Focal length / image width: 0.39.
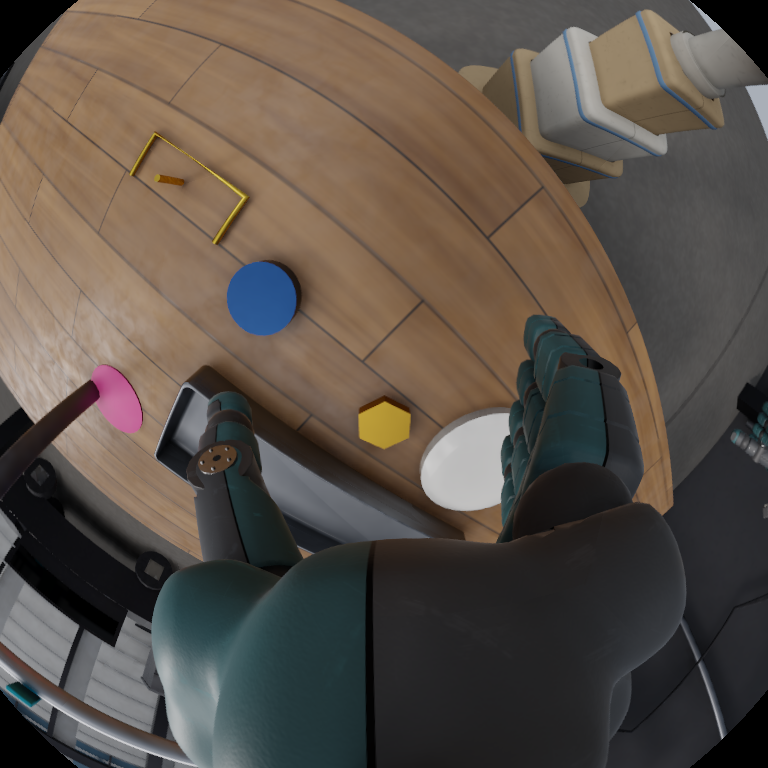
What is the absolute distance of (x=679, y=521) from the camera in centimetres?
174.3

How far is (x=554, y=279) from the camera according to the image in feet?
0.883

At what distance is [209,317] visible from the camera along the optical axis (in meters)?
0.278

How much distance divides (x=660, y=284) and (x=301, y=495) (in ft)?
6.209

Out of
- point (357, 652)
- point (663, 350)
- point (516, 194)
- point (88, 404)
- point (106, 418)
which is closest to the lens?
point (357, 652)

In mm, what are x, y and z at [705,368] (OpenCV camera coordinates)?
(2478, -119, 1300)

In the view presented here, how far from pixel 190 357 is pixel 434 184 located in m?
0.323

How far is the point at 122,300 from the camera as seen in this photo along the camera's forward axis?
257 mm

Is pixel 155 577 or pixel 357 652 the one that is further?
pixel 155 577

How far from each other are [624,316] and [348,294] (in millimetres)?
345

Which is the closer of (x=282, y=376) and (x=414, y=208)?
(x=414, y=208)

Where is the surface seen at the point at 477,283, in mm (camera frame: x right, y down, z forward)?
(93, -100, 273)

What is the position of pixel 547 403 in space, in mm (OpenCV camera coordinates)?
(48, 6, 78)

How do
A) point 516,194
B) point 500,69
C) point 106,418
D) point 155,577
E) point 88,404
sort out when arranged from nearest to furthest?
1. point 516,194
2. point 88,404
3. point 106,418
4. point 500,69
5. point 155,577

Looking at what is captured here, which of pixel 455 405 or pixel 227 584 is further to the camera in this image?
pixel 455 405

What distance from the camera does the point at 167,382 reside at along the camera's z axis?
0.312 metres

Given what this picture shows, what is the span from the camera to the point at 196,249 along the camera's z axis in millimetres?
242

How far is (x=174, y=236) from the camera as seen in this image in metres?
0.232

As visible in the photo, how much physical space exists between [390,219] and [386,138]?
8.2 centimetres

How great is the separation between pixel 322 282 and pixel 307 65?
0.238 m

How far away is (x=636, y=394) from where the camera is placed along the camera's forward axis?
1.127 feet

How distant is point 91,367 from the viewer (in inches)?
11.57

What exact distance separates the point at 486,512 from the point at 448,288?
1.193 ft
